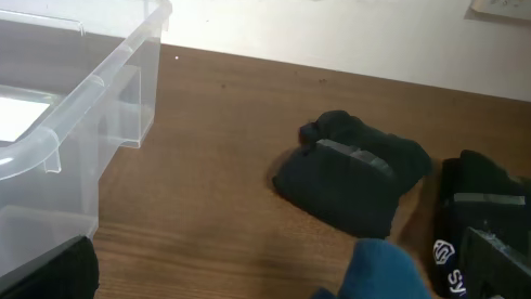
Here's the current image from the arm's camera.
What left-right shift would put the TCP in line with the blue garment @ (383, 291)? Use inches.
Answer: right by 2.2
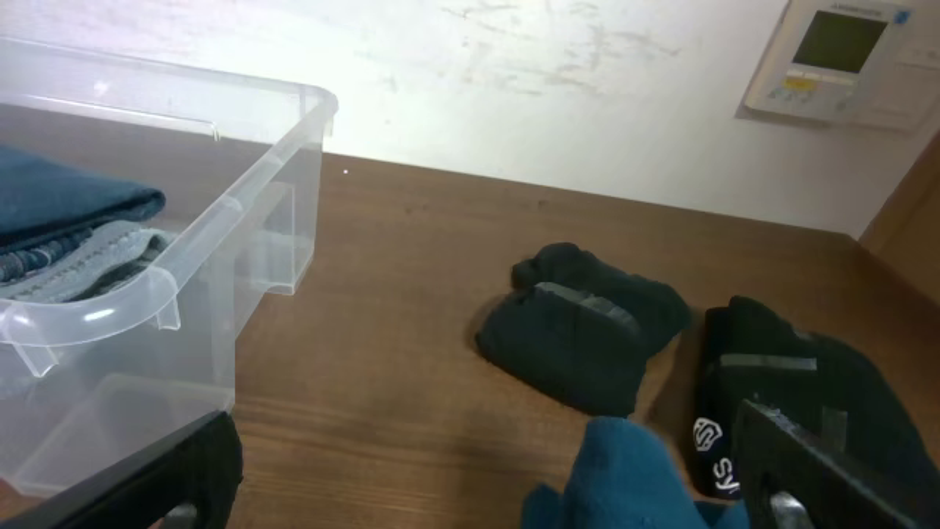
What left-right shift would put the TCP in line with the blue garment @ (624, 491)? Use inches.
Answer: right by 2.1
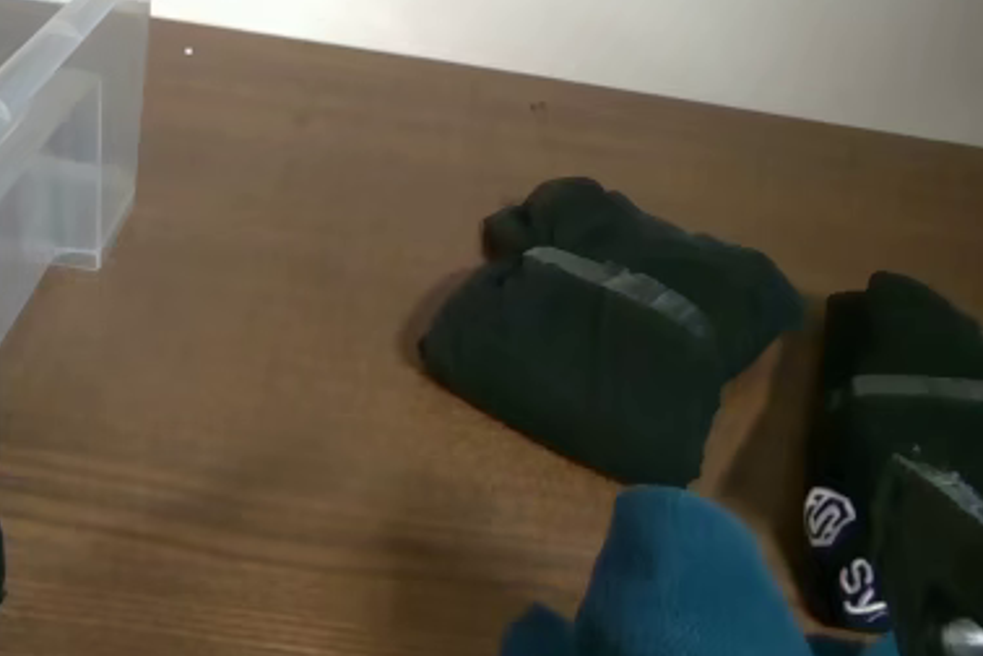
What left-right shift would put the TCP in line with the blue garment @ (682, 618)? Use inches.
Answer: right by 2.0
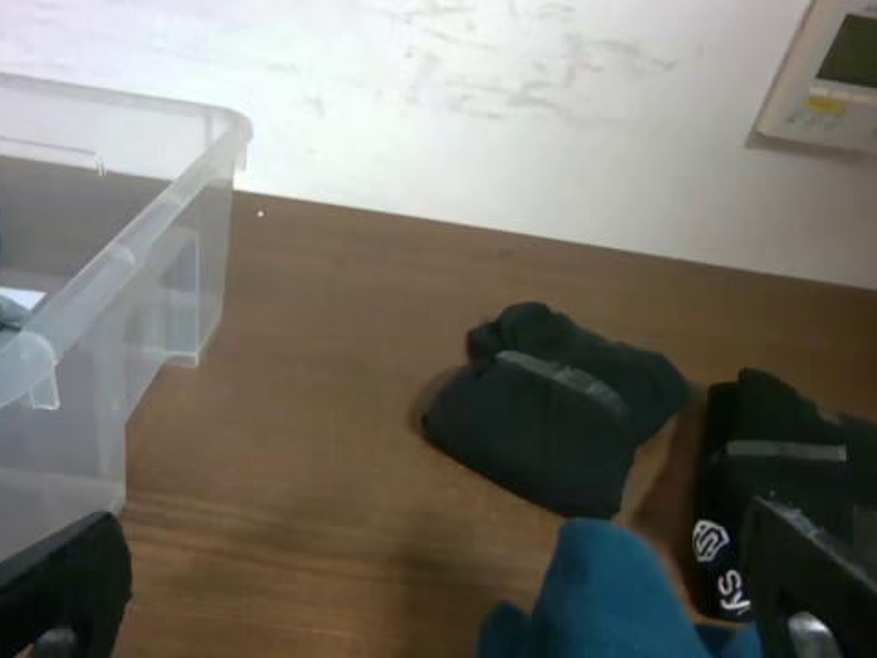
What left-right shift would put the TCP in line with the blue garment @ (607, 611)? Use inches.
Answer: right by 2.1
